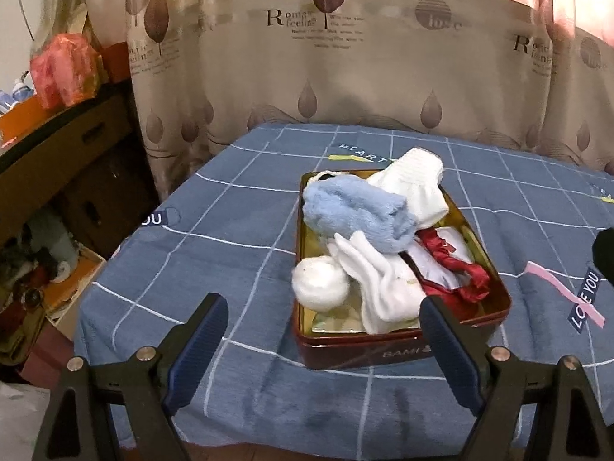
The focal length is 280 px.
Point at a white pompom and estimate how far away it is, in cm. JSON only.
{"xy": [321, 283], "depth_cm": 19.3}
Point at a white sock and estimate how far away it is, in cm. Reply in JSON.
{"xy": [414, 175], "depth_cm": 27.1}
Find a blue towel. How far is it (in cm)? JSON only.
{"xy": [344, 205], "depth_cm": 24.7}
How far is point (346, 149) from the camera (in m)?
0.530
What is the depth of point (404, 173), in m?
0.278
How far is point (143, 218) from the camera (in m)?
0.839
